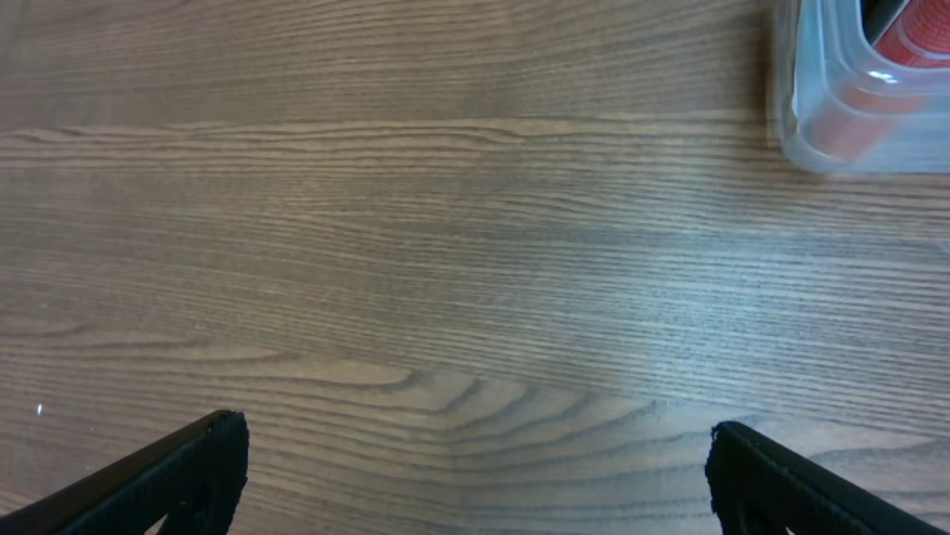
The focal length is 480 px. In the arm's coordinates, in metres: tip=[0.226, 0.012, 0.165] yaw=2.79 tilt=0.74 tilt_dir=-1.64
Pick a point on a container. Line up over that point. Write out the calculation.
Container: pixel (863, 106)
Going straight down, the gripper lands at: (555, 409)
Gap right in the image ≈ 0.126 m
Gap up in the image ≈ 0.113 m
Image right, in the arm's axes = (cos(yaw), sin(yaw)) = (cos(2.79), sin(2.79)) = (-0.939, 0.344)
Image up, in the arm's axes = (-sin(yaw), cos(yaw)) = (-0.344, -0.939)
Move = gap right × image right + gap up × image up = 0.126 × (-0.939, 0.344) + 0.113 × (-0.344, -0.939) = (-0.157, -0.063) m
Goal = tip + move = (0.226, 0.012) + (-0.157, -0.063) = (0.069, -0.051) m
Length of the move = √((-0.157)² + (-0.063)²) = 0.169 m
Already lined up (within 0.02 m)? 0.169 ≥ 0.02, so no
